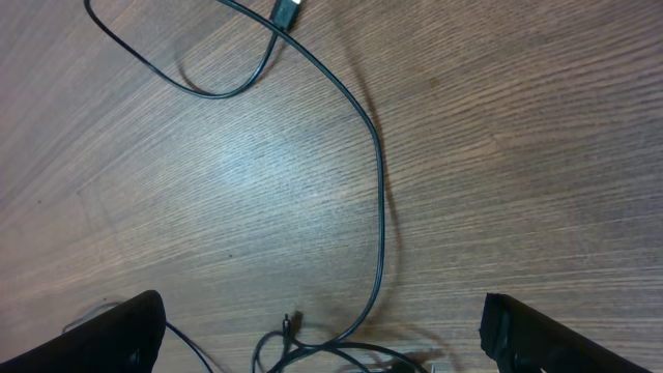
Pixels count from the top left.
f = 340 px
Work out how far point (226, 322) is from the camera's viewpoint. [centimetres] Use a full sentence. The camera's distance to point (226, 322) comes out to 29.4 cm.
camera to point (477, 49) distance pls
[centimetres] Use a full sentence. From where the picture was taken, point (477, 49) is about 17.5 cm away.
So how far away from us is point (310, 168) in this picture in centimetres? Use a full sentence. Point (310, 168) lies at roughly 23.1 cm from the camera.
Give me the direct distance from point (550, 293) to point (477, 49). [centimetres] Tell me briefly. Straight-line distance, point (550, 293) to point (477, 49): 13.5 cm.
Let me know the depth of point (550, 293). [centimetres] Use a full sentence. The camera sees point (550, 293) at a depth of 17.7 cm.
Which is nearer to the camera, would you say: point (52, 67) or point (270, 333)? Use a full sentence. From the camera's viewpoint, the closer of point (52, 67) and point (270, 333) is point (270, 333).
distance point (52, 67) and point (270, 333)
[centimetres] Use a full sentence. The segment joining point (52, 67) and point (270, 333) has a length of 35.6 cm.
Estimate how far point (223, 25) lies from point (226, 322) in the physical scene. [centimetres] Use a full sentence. Measured point to point, point (226, 322) and point (223, 25) are 24.3 cm apart.
